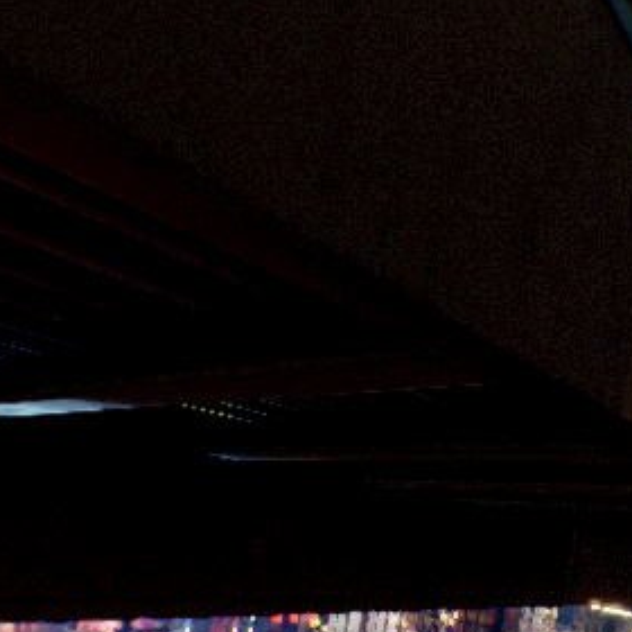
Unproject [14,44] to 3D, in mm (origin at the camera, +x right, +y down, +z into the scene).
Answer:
(-343, -301, 948)

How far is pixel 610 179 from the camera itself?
2308 mm

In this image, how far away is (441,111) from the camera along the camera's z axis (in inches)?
63.4

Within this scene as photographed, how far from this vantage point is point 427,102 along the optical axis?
1.57 meters

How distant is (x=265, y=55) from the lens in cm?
124

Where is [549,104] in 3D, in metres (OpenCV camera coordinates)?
(0.63, -0.53, 1.99)

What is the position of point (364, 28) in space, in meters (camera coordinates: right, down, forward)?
(0.10, -0.50, 1.43)

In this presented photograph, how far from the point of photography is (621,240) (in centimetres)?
238

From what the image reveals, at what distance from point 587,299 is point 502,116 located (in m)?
0.68

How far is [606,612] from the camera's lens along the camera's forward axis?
37.6 metres

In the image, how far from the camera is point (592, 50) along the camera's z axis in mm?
2202

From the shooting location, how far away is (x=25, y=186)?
6.40ft

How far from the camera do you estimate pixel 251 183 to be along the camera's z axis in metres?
1.21

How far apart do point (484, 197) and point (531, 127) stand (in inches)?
12.3
